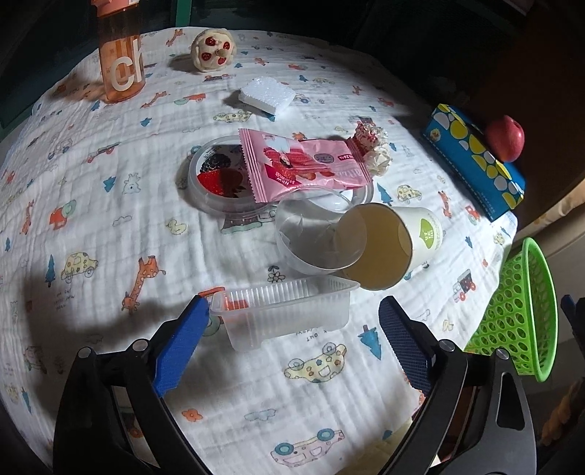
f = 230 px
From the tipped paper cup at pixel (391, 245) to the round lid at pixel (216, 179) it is 146 millimeters.
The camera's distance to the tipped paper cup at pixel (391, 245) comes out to 137 millimeters.
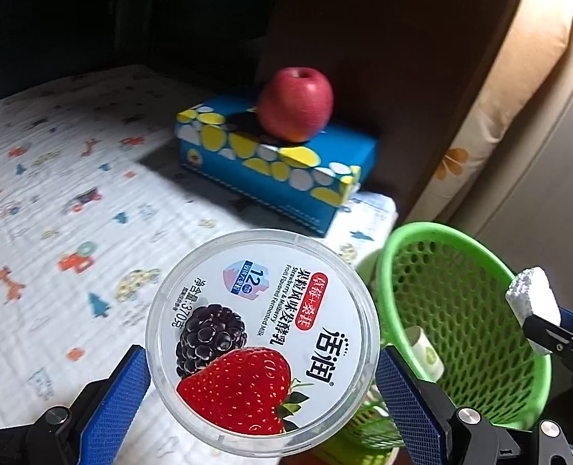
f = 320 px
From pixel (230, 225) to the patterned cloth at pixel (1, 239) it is 275 millimeters.
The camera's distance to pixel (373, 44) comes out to 363 millimeters.
